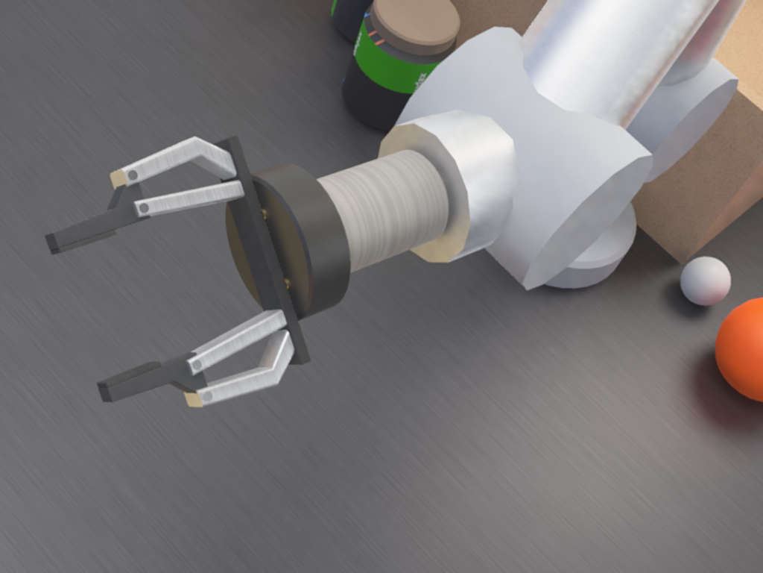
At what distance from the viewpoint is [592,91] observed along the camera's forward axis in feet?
2.034

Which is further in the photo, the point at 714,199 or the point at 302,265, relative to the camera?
the point at 714,199

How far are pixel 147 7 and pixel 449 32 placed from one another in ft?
0.881

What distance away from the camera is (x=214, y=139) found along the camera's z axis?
965 mm

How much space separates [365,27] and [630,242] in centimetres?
27.4

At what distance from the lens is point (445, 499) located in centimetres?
83.2

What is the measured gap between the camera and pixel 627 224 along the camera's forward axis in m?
0.981

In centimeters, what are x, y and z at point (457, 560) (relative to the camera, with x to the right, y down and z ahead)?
(5.1, 18.3, 80.8)

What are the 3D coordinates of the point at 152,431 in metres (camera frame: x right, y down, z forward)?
(-0.153, 0.097, 0.804)

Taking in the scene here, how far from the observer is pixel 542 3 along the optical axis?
3.253ft

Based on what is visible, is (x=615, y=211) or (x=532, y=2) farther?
(x=532, y=2)

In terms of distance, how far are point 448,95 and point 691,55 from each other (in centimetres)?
24.3

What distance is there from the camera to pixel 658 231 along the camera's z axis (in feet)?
3.350

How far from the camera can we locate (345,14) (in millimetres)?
1052

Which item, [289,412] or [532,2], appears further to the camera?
[532,2]

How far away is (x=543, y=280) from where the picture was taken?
0.669m

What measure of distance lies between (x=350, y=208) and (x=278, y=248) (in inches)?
1.57
